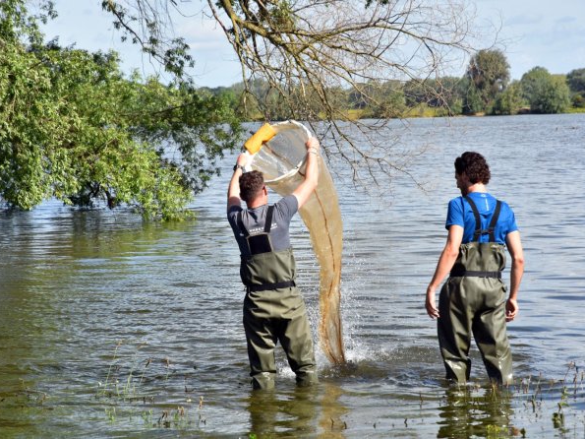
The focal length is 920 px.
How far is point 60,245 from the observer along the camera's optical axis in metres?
21.6

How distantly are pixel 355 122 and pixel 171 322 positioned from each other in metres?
3.82

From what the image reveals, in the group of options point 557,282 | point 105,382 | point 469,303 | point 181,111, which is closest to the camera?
point 469,303

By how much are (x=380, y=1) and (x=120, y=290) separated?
20.5 feet

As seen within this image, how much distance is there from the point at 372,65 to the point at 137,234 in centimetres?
1218

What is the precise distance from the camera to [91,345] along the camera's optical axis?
11.0m

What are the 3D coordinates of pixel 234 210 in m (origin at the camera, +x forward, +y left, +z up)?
(7.80, 0.49, 0.08)

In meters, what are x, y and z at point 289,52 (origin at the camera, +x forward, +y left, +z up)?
(13.38, 0.04, 2.41)

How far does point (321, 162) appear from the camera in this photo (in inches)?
355

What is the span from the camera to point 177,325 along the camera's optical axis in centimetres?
1234

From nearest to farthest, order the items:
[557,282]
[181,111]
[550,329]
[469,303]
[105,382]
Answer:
[469,303] < [105,382] < [550,329] < [557,282] < [181,111]

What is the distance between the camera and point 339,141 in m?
13.3

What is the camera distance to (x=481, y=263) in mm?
7687

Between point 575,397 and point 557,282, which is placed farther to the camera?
point 557,282

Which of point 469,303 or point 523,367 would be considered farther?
point 523,367

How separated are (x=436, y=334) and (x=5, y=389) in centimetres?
528

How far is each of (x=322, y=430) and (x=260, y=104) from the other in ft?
23.3

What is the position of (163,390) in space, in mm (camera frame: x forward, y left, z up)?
(8883, 1238, -1639)

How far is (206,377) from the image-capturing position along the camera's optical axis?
9.46 meters

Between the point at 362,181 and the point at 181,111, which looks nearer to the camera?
the point at 362,181

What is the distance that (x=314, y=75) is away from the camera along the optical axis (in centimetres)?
1325

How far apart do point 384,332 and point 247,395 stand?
3.55 metres

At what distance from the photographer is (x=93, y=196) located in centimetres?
2949
